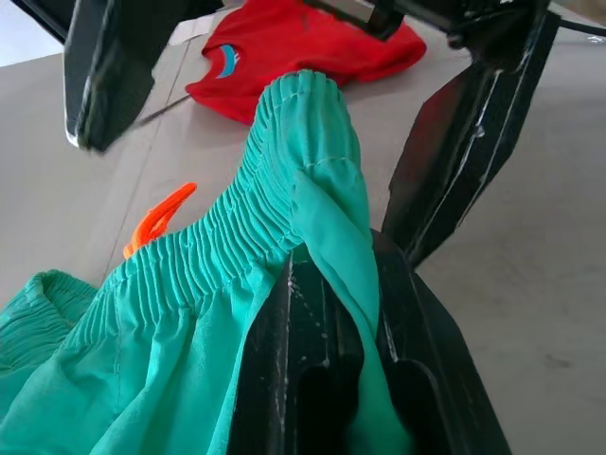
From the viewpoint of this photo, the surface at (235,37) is 362 mm away.
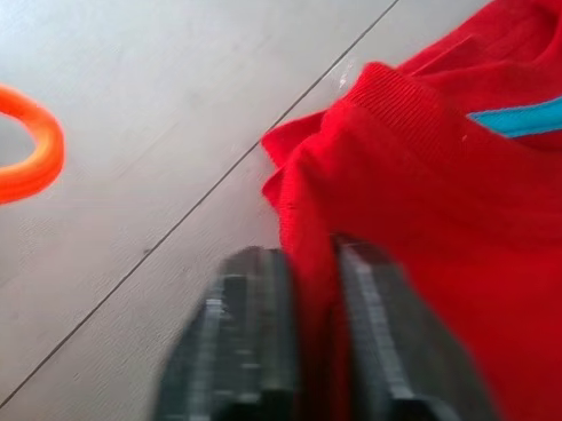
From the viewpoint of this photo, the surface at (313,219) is 91 mm away.
